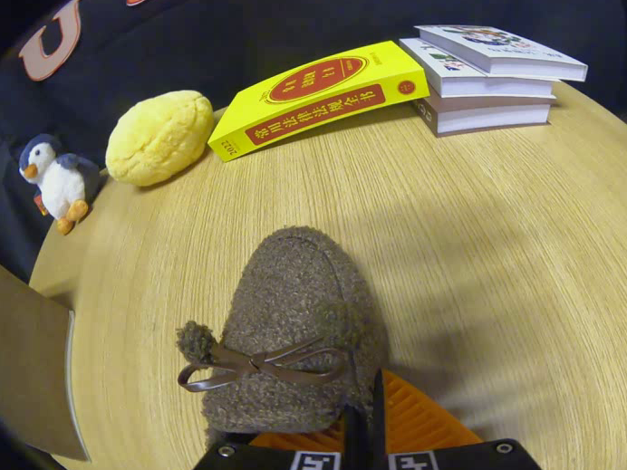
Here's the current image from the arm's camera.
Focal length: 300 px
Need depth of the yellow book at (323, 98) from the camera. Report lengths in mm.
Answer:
It's roughly 284 millimetres from the lens.
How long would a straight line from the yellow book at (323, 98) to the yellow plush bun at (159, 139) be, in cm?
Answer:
Looks like 20.4 centimetres.
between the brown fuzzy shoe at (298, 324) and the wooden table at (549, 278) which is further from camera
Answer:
The wooden table is the more distant one.
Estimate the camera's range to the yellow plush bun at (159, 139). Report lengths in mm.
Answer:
318 millimetres.
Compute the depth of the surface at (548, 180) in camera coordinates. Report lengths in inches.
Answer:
7.7 inches.
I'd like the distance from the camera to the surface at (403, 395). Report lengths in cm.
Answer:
Estimated at 10.8 centimetres.
